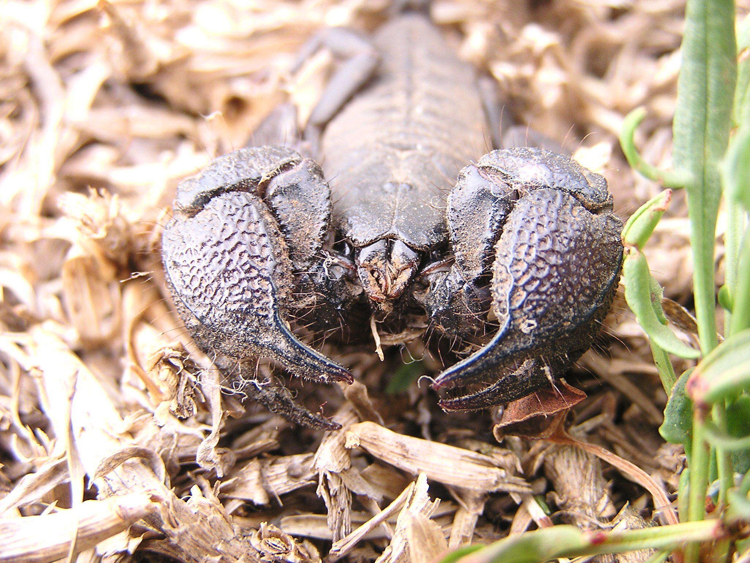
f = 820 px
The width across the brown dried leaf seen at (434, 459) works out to four millimetres.
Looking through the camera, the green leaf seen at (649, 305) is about seventy-three millimetres away.
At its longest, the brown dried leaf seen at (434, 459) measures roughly twenty millimetres.
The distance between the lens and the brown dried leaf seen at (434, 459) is eighty-eight millimetres.
